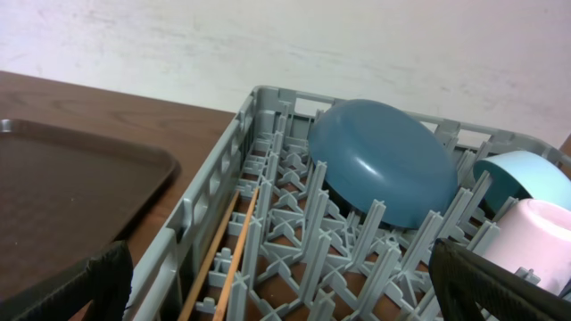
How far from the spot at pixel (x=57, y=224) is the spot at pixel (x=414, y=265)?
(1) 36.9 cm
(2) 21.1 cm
(1) 36.9 cm
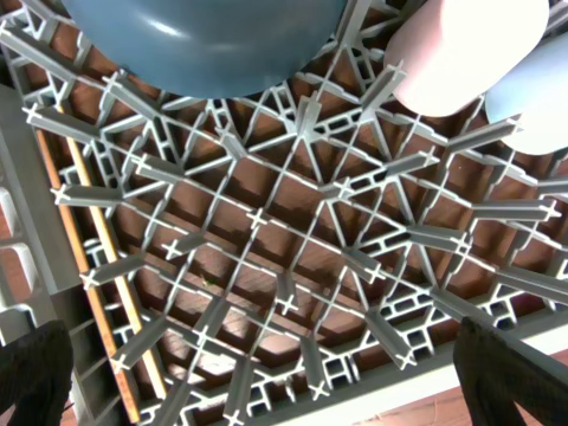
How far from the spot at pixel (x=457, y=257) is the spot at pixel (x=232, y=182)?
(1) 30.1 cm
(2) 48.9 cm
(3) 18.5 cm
(3) 18.5 cm
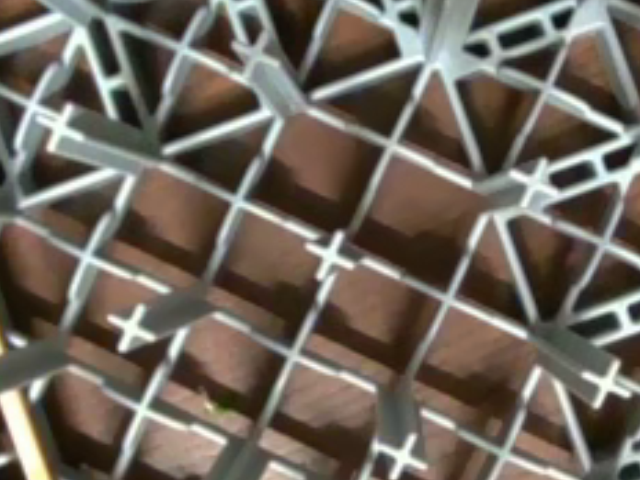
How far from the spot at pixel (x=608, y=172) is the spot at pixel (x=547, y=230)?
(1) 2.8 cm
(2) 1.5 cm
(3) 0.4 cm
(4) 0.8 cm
(1) 2.8 cm
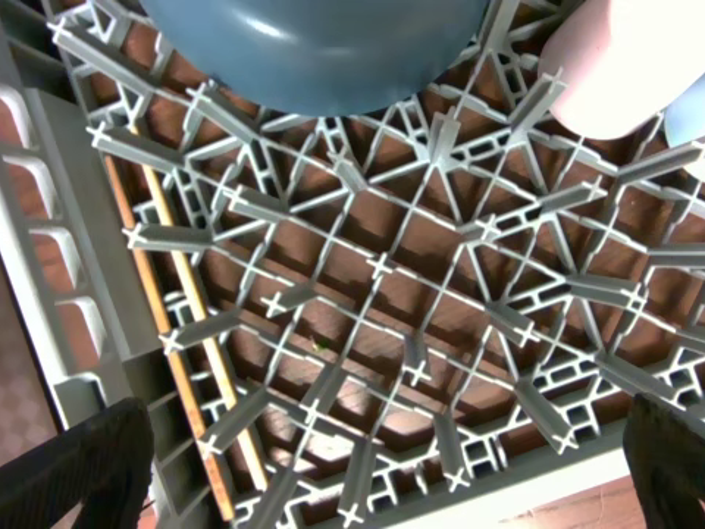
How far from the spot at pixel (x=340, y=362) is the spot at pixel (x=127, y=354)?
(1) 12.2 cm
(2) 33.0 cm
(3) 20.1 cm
(1) 12.2 cm
